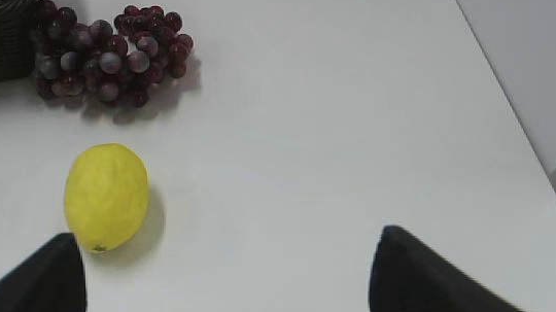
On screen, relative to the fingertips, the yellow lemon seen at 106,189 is higher.
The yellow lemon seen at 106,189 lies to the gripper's left.
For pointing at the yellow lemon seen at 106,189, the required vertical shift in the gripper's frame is down.
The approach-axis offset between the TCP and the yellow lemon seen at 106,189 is 20.1 cm.
